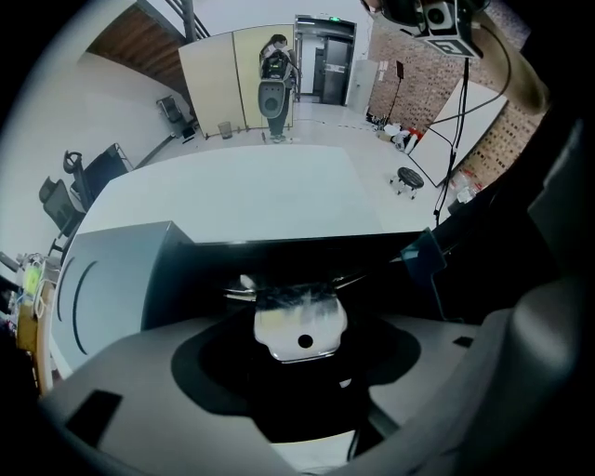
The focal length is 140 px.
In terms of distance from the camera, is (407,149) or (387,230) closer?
(387,230)

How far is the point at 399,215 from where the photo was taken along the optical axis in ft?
5.286

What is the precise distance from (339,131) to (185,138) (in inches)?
177.85

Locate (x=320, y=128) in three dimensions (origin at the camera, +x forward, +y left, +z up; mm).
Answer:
(2985, -568, 2726)

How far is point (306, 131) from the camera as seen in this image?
9.323 feet

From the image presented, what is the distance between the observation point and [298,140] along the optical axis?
256.5cm

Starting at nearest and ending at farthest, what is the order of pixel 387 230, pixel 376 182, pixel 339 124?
pixel 387 230, pixel 376 182, pixel 339 124

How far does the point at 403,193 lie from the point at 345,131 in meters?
2.373

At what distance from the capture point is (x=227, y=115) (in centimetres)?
264.0

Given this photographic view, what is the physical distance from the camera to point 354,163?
220.1 cm

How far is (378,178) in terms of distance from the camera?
6.594 ft

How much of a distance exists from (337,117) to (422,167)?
3080 millimetres

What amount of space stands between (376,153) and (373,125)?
2.460 metres

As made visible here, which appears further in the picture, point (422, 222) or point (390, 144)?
point (390, 144)

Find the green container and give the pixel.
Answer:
(102, 279)

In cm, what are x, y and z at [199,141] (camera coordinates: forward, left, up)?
(287.0, 260.4, 255.7)

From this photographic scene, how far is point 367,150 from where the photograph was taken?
2.503 m

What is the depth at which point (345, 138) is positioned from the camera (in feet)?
8.959
